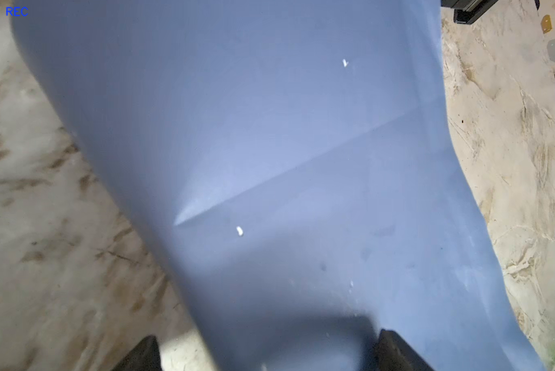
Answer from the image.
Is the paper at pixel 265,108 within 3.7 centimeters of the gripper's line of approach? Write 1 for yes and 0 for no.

0

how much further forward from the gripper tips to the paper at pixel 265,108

1.3 centimeters

